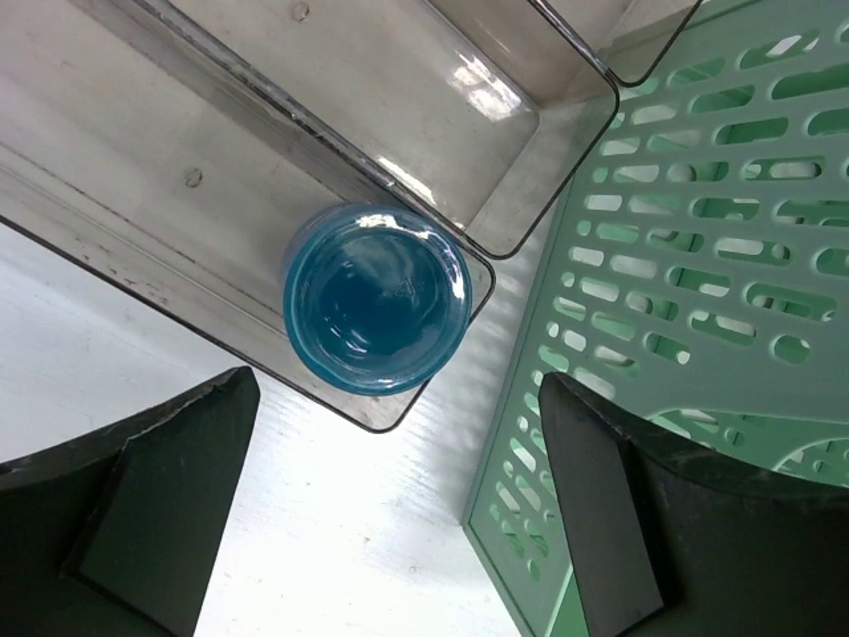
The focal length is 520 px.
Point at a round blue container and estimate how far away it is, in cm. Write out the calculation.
Position in the image: (374, 296)
Opposite edges: (377, 206), (377, 396)
Apparent size = 396 - 206 = 190 px
True size ≈ 6.6 cm
Depth = focal length × true size / apparent size = 520 × 6.6 / 190 = 18.1 cm
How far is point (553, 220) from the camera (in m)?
0.259
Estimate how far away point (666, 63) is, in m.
0.202
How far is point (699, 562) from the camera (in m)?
0.067
